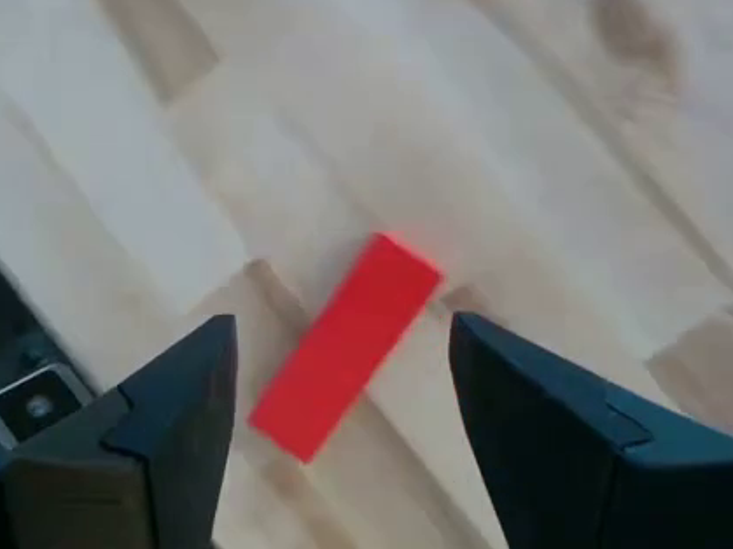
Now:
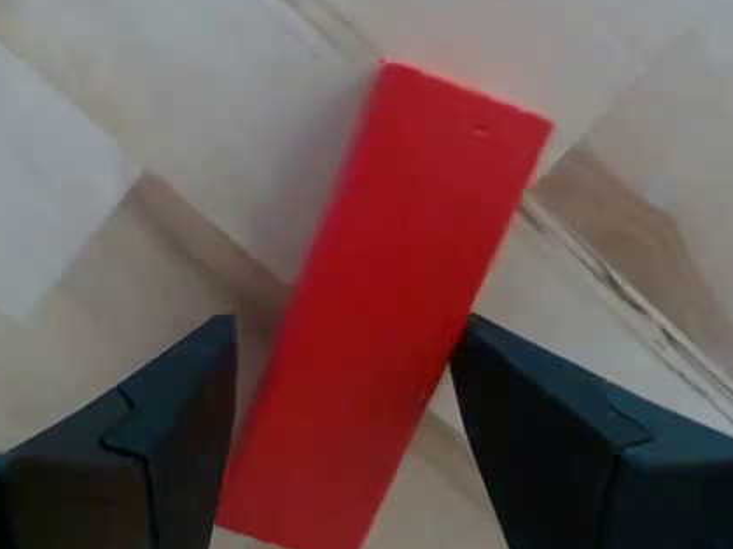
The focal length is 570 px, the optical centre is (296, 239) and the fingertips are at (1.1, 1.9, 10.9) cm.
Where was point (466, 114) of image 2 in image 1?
[405, 263]
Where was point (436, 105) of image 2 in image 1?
[392, 257]
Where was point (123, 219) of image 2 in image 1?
[243, 277]
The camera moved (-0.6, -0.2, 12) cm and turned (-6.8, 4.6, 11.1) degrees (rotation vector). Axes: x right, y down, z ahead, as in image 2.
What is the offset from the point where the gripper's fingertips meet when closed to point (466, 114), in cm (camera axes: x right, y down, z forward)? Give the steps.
Same point in image 1: (405, 263)
Lens distortion: small
With the camera's turn undone = (405, 263) rotated by (6.8, -4.6, -11.1) degrees = (355, 179)
Parallax in x = 355 - 466 = -111 px
Pixels from centre = 355 - 296 = 59 px
Depth = (focal length * move right - pixels from centre * move ahead) / parallax = (570 * (-0.6) - 59 * 12) / (-111) = (-342 - 708) / (-111) = -1050 / (-111) = 9.5 cm
Right of the camera = (x - centre x) * depth / focal length = (466 - 296) * 9.5 / 570 = 2.8 cm
Down from the camera = (y - centre y) * depth / focal length = (114 - 239) * 9.5 / 570 = -2.1 cm
From the fingertips = (right, down, depth) - fingertips = (2.8, -2.1, 9.5) - (1.1, 1.9, 10.9) = (1.7, -4.0, -1.4) cm
Would closing now pinch that exact spot? no
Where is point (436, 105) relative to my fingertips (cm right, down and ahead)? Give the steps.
Same point in image 1: (392, 257)
Lens distortion: small
With the camera's turn undone = (392, 257) rotated by (6.8, -4.6, -11.1) degrees = (341, 175)
Parallax in x = 341 - 436 = -95 px
Pixels from centre = 341 - 296 = 45 px
Depth = (focal length * move right - pixels from centre * move ahead) / parallax = (570 * (-0.6) - 45 * 12) / (-95) = (-342 - 540) / (-95) = -882 / (-95) = 9.3 cm
Right of the camera = (x - centre x) * depth / focal length = (436 - 296) * 9.3 / 570 = 2.3 cm
Down from the camera = (y - centre y) * depth / focal length = (105 - 239) * 9.3 / 570 = -2.2 cm
From the fingertips = (right, down, depth) - fingertips = (2.3, -2.2, 9.3) - (1.1, 1.9, 10.9) = (1.2, -4.1, -1.6) cm
Would closing now pinch that exact spot? no
